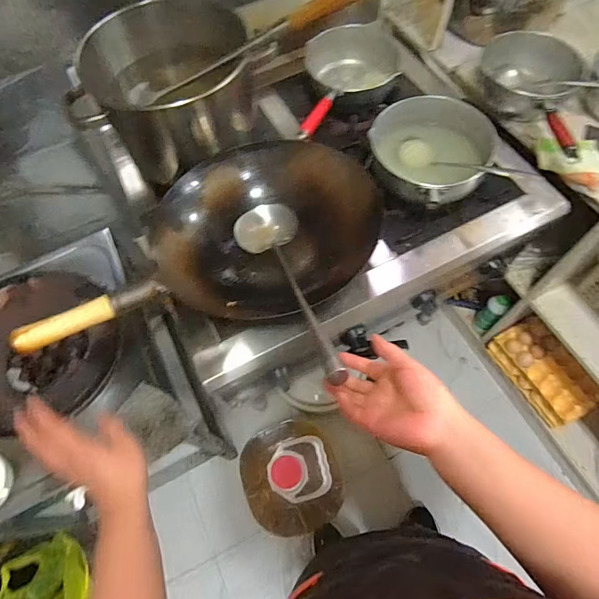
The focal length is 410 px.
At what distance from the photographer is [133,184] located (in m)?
0.79

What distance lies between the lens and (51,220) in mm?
1073

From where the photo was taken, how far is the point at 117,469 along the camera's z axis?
41.7 cm

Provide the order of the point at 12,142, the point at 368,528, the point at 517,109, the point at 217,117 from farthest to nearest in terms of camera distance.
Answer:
the point at 368,528, the point at 12,142, the point at 517,109, the point at 217,117

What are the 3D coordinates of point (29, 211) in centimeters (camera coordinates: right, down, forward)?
(-69.0, -22.7, 103.1)

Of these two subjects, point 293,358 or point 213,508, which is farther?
point 213,508

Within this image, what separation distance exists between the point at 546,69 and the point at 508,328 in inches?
25.62

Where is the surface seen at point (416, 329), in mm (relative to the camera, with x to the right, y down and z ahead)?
(391, 100, 1379)

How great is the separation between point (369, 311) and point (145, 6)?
2.435ft

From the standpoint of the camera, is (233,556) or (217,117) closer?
(217,117)

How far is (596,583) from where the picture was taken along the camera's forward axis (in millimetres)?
305

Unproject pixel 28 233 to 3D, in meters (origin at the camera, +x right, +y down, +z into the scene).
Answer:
(-0.726, -0.177, 1.081)

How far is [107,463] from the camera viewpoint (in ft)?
1.37

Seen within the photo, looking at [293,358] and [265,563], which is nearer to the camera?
[293,358]

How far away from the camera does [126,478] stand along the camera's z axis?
41.5 cm

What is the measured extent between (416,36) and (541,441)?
1148 mm

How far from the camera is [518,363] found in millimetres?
1152

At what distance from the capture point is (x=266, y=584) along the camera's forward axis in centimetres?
113.2

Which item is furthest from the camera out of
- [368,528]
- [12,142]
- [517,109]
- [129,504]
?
[368,528]

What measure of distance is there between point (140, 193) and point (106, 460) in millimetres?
547

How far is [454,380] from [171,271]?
1050 mm

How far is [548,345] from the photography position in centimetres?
114.9

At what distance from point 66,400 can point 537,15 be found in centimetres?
120.7
